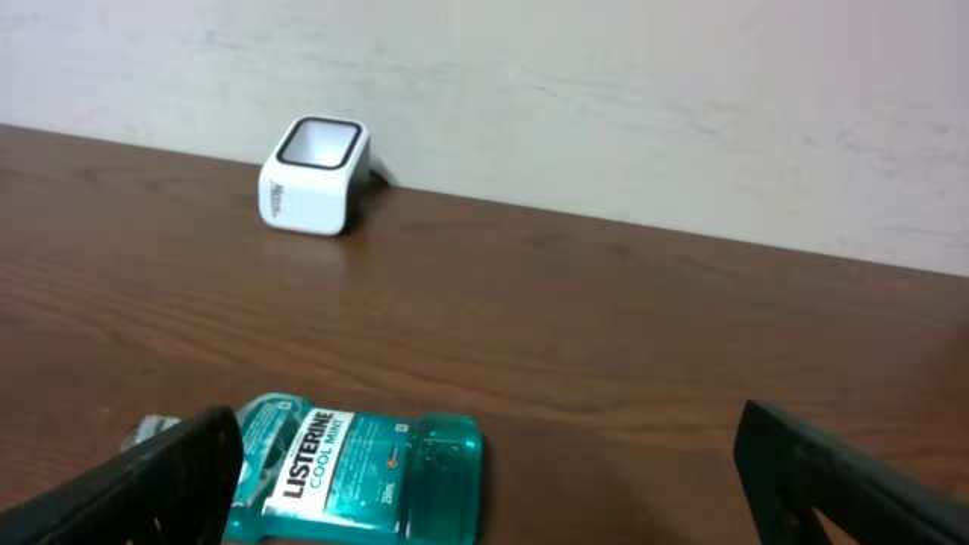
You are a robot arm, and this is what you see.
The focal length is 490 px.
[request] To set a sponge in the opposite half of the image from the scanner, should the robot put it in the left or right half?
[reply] Right.
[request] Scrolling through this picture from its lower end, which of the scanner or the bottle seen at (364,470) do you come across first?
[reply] The bottle.
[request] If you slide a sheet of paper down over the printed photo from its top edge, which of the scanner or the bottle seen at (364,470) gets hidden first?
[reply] The scanner.
